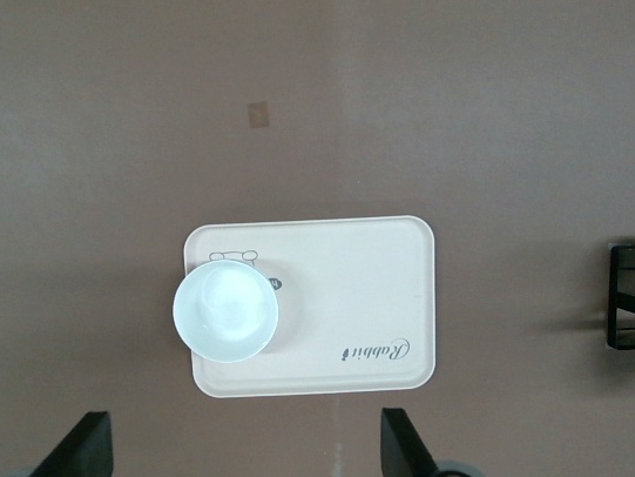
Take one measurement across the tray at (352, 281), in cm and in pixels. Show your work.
Real size: about 21.9 cm
Edge pixels: (307, 221), (315, 393)
Apparent size = sqrt((315 - 307)^2 + (393 - 221)^2) = 172 px
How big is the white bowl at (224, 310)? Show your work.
Real size: about 12.0 cm
Edge pixels: (173, 311), (277, 311)
Apparent size = 277 - 173 = 104 px
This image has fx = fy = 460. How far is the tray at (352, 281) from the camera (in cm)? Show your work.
Distance from the camera = focal length * real size / apparent size = 460 * 21.9 / 172 = 58.6 cm
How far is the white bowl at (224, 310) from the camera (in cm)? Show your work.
Distance from the camera = focal length * real size / apparent size = 460 * 12.0 / 104 = 53.1 cm
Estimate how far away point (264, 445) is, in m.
0.593
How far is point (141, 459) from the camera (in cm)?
59.6
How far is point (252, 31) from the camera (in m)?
0.533
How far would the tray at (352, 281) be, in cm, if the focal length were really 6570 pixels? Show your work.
Distance from the camera = focal length * real size / apparent size = 6570 * 21.9 / 172 = 836.5 cm
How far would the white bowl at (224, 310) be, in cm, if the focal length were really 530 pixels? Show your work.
Distance from the camera = focal length * real size / apparent size = 530 * 12.0 / 104 = 61.2 cm
